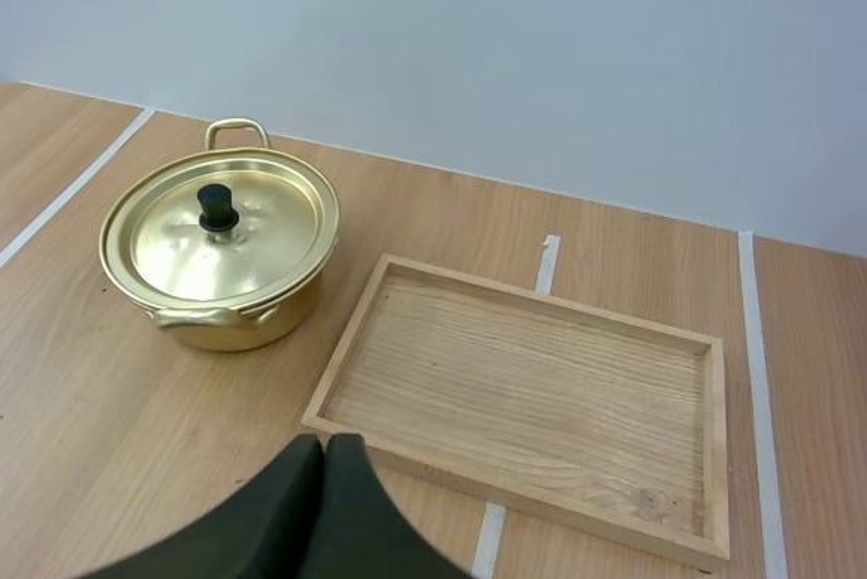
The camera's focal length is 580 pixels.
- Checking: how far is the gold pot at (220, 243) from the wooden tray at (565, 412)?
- 26.4 centimeters
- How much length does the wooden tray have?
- 26.0 centimeters
